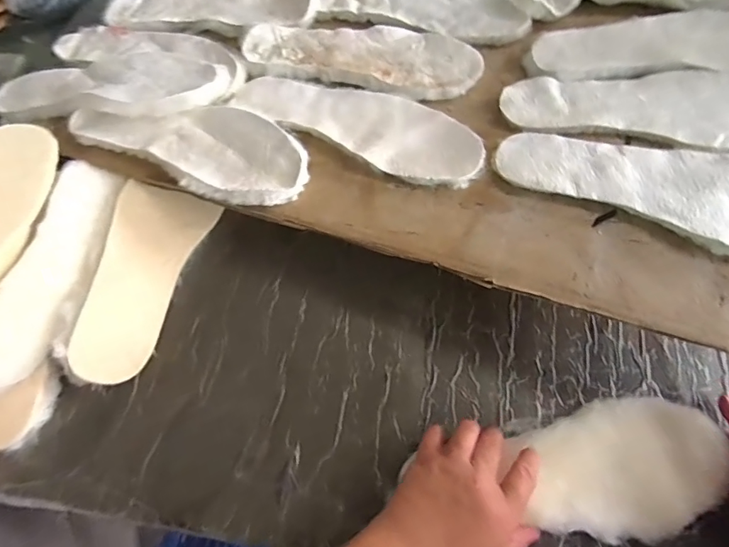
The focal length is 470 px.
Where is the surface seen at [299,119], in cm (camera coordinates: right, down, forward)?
(-6.8, -16.5, 48.9)

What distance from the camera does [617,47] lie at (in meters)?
0.468

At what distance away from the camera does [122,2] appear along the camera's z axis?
620mm

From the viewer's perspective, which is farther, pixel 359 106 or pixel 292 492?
pixel 359 106

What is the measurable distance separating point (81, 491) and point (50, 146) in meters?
0.320

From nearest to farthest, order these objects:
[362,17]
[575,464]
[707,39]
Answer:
[575,464] → [707,39] → [362,17]

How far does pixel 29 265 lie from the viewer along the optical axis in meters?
0.451

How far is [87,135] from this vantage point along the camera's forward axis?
51.1 cm

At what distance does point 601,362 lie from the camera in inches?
17.94

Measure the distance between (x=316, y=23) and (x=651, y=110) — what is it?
406 mm

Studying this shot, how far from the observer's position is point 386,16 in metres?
0.550

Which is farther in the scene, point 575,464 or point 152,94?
point 152,94

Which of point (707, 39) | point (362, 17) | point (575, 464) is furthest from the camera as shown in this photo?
point (362, 17)

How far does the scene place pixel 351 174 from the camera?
467mm

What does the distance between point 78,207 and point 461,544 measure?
1.481 ft

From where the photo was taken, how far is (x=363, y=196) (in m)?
0.455

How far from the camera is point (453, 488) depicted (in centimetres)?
34.8

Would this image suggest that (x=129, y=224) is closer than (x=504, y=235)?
No

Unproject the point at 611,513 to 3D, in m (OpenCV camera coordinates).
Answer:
(0.192, 0.183, 0.374)

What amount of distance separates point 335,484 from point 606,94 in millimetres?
454

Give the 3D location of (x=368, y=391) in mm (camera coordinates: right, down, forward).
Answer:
(5, 108, 454)

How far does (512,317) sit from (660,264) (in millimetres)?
145

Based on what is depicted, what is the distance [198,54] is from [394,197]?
0.320 m
